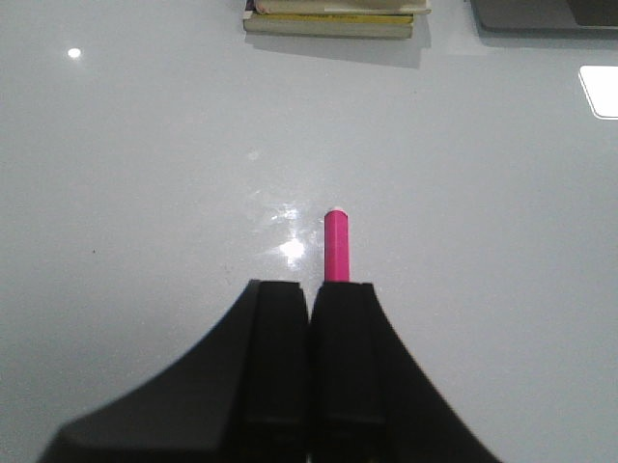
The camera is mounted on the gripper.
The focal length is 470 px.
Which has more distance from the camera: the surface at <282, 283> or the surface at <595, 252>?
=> The surface at <595, 252>.
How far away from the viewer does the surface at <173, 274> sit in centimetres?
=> 30.0 cm.
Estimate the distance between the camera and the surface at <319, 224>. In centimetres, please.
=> 32.0 cm.
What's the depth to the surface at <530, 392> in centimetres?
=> 25.9 cm.
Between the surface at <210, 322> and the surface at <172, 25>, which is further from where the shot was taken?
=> The surface at <172, 25>.
